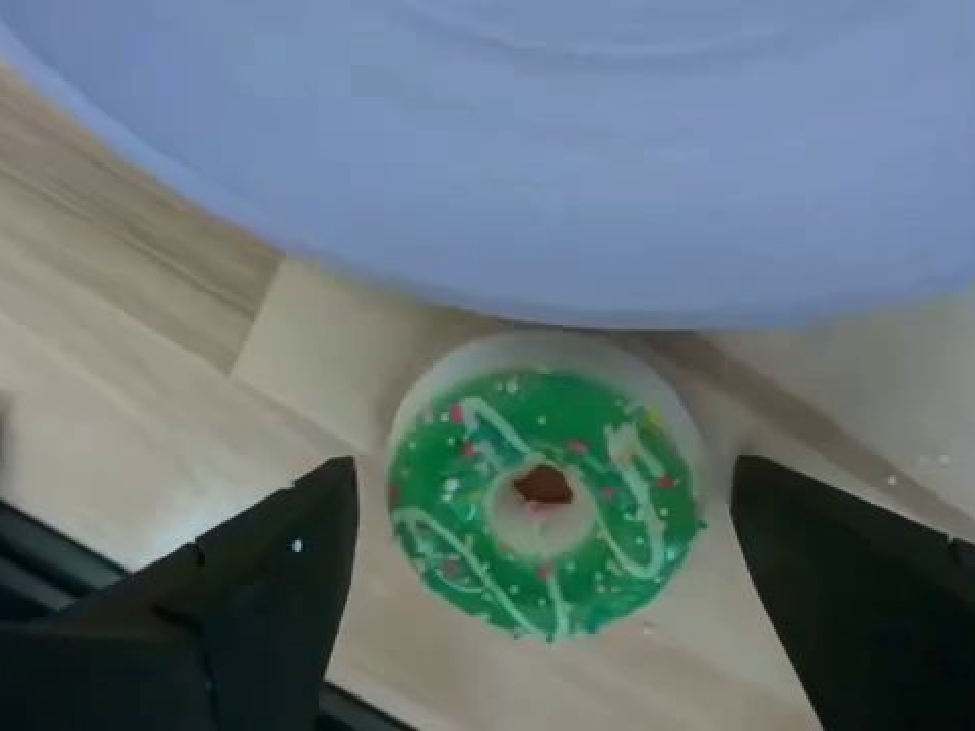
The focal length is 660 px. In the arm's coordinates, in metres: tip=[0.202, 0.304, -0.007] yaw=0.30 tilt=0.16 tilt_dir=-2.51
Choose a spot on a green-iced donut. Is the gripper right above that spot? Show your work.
Green-iced donut: at (551, 571)
Going straight down, the gripper lands at: (546, 482)
Offset right in the picture: about 0.002 m
Offset up in the picture: about -0.007 m
Picture right, in the arm's axes = (cos(yaw), sin(yaw)) = (cos(0.30), sin(0.30)) = (0.955, 0.296)
Picture up, in the arm's axes = (-sin(yaw), cos(yaw)) = (-0.296, 0.955)
Move = offset right * picture right + offset up * picture up = 0.002 * (0.955, 0.296) + (-0.007) * (-0.296, 0.955) = (0.004, -0.006) m
Target = tip + move = (0.202, 0.304) + (0.004, -0.006) = (0.206, 0.298) m
Distance to move = sqrt(0.004^2 + (-0.006)^2) = 0.007 m
Lined up (within 0.02 m)? 0.007 < 0.02, so yes
